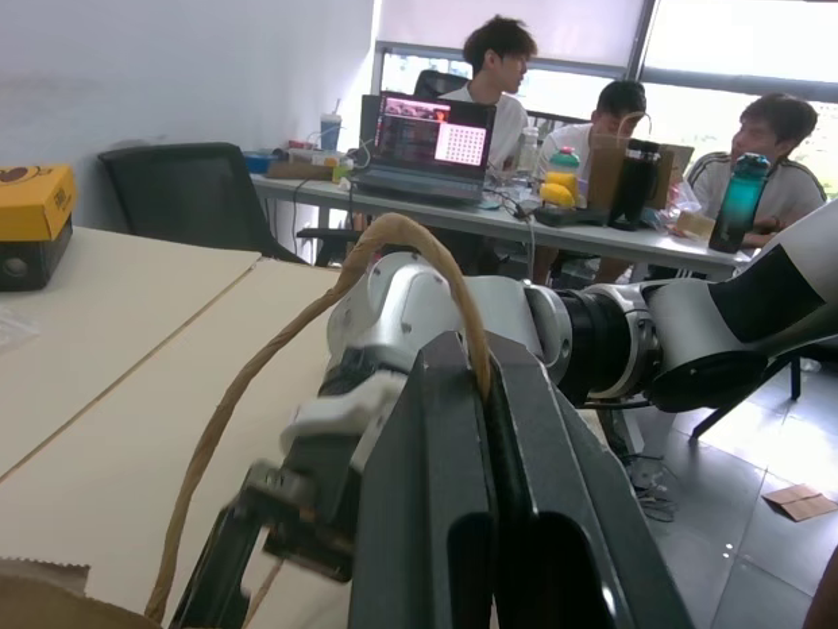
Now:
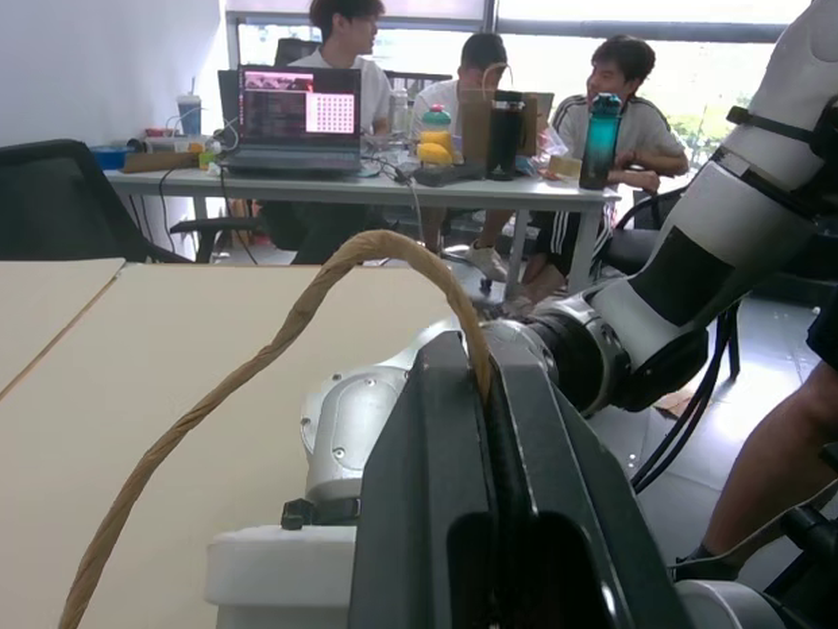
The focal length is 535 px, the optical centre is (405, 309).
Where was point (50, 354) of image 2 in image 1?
[188, 328]
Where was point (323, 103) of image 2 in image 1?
[455, 134]
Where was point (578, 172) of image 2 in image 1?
[709, 231]
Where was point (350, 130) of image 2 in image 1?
[477, 162]
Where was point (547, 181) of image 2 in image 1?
[673, 237]
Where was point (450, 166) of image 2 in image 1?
[571, 209]
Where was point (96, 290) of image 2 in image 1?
[231, 279]
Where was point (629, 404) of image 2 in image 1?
moved
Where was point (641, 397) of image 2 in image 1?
moved
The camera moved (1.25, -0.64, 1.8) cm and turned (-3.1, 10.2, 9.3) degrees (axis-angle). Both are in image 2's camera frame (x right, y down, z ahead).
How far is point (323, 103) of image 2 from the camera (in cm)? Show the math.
Same point in image 1: (455, 134)
Lens distortion: small
Corrected for the turn = (455, 134) rotated by (3.1, -10.2, -9.3) degrees = (328, 102)
Parallax in x = 328 − 323 = 5 px, too small to triangulate
Estimated depth ≈ 136.5 cm
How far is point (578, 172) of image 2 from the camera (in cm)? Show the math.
Same point in image 1: (709, 231)
Lens distortion: small
Corrected for the turn = (709, 231) rotated by (3.1, -10.2, -9.3) degrees = (579, 171)
Parallax in x = 579 − 578 = 1 px, too small to triangulate
Estimated depth ≈ 124.9 cm
